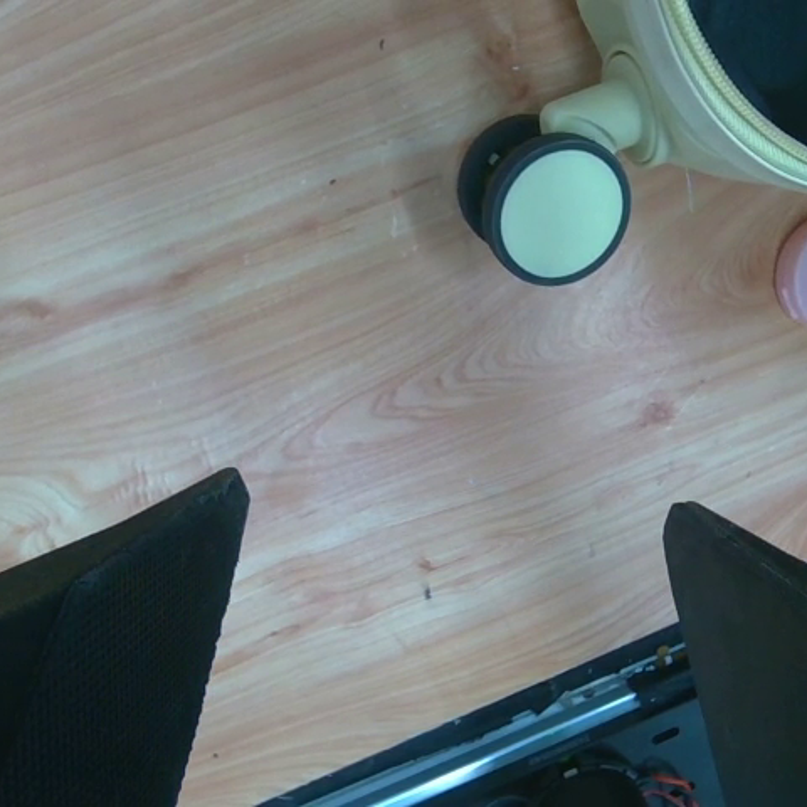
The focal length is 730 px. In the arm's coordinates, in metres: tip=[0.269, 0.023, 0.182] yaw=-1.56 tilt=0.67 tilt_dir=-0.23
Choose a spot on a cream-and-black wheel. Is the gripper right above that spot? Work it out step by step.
Cream-and-black wheel: at (555, 205)
Where the gripper would land: (384, 366)
Offset right in the picture ≈ 0.057 m
Offset up in the picture ≈ 0.065 m
Picture right, in the arm's axes = (cos(yaw), sin(yaw)) = (cos(-1.56), sin(-1.56)) = (0.011, -1.000)
Picture up, in the arm's axes = (-sin(yaw), cos(yaw)) = (1.000, 0.011)
Move = offset right × picture right + offset up × picture up = 0.057 × (0.011, -1.000) + 0.065 × (1.000, 0.011) = (0.066, -0.056) m
Target = tip + move = (0.269, 0.023) + (0.066, -0.056) = (0.335, -0.033) m
Length of the move = √(0.066² + (-0.056)²) = 0.087 m
Lined up (within 0.02 m)? 0.087 ≥ 0.02, so no
